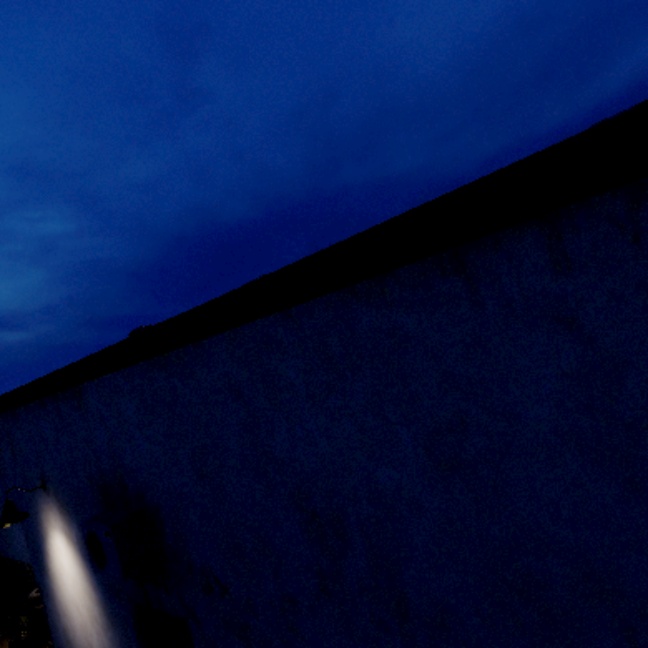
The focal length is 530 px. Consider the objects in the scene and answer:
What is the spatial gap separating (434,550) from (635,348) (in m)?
1.66

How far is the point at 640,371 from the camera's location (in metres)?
2.38

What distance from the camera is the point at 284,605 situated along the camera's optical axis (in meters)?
4.32

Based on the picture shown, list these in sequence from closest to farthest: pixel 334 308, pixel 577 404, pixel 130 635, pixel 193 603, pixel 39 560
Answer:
pixel 577 404 < pixel 334 308 < pixel 193 603 < pixel 130 635 < pixel 39 560

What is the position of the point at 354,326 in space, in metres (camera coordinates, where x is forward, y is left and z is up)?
(3.31, -0.18, -0.01)

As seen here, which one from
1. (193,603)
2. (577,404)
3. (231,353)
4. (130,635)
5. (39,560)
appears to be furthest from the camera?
(39,560)

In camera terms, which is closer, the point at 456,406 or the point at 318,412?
the point at 456,406

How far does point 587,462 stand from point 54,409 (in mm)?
6327

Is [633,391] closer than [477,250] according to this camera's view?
Yes

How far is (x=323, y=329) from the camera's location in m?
3.48

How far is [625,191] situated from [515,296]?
0.64 metres

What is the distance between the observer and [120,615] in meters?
6.53

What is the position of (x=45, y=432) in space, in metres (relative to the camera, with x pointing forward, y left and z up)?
(7.10, 3.85, -1.50)

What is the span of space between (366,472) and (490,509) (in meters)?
0.80

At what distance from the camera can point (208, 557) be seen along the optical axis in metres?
4.93

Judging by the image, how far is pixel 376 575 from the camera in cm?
361

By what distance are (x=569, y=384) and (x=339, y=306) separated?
134 centimetres

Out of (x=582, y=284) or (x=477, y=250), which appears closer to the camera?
(x=582, y=284)

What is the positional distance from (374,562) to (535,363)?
180 centimetres

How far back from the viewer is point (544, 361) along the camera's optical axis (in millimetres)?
2629

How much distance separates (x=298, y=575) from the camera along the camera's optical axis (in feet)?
13.6

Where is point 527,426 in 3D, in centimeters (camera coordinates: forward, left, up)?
(275, -99, -50)

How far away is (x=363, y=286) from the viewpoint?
321 centimetres
